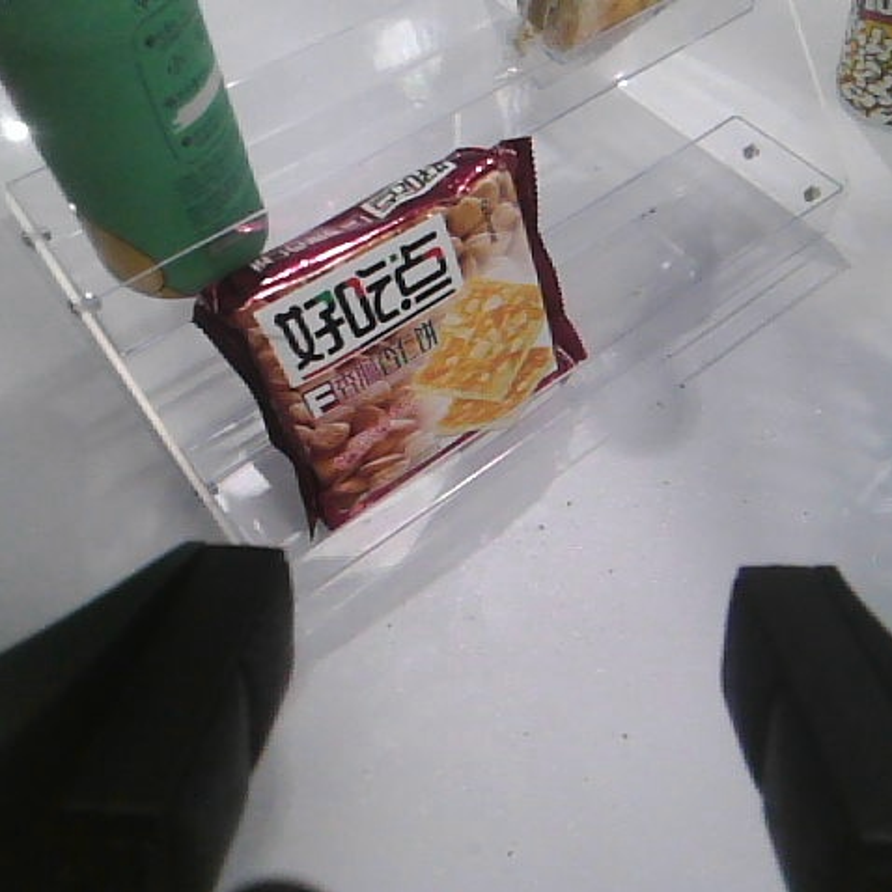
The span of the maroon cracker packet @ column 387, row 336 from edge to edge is 0.14 meters.
